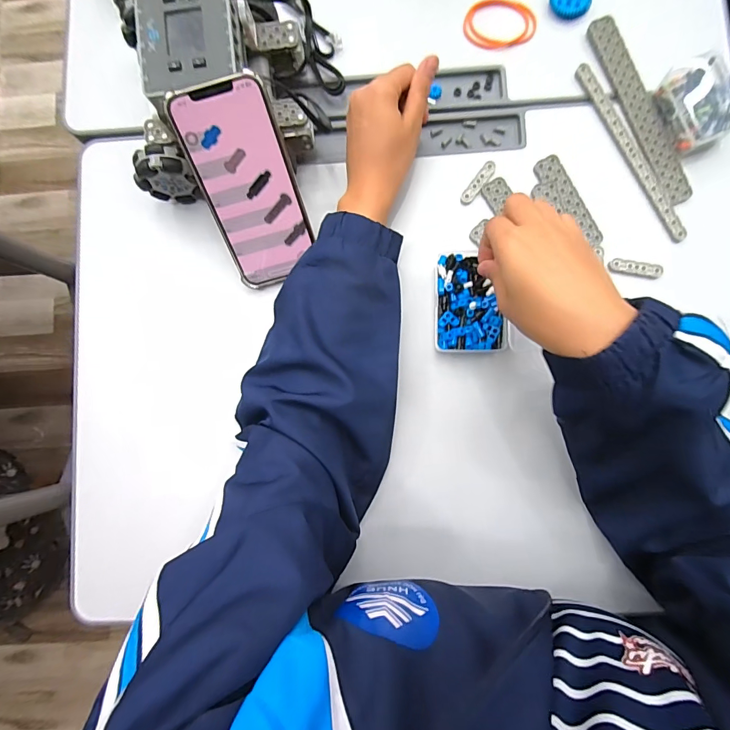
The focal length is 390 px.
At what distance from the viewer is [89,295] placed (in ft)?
1.376

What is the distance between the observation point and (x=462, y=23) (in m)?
0.403

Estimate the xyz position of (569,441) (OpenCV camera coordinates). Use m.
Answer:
(0.168, 0.063, 0.313)

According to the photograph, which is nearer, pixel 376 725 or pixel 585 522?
pixel 376 725

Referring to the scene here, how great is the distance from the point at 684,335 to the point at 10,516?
1032 millimetres

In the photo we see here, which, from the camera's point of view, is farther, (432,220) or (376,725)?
(432,220)

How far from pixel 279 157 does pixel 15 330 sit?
46.70 inches

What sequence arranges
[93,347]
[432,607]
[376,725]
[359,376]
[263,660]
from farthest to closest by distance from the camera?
[93,347] → [359,376] → [432,607] → [263,660] → [376,725]

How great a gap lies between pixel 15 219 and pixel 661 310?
1526 mm

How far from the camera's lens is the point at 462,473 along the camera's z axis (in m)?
0.367

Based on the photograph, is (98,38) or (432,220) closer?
(432,220)

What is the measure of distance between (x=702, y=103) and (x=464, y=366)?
328 mm

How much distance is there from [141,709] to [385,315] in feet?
0.912

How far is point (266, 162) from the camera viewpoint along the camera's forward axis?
331mm

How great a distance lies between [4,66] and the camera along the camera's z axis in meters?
1.142

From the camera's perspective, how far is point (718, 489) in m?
0.246

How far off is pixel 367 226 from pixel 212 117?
14.4 centimetres

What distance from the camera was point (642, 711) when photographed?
182 millimetres

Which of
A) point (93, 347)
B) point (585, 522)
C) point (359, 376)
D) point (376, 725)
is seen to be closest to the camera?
point (376, 725)

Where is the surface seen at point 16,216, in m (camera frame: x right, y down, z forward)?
(-0.978, -0.418, 1.138)

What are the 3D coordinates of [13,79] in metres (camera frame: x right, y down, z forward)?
(-0.998, -0.813, 1.155)

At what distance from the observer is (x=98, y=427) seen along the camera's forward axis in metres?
0.417

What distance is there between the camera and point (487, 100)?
1.306 ft
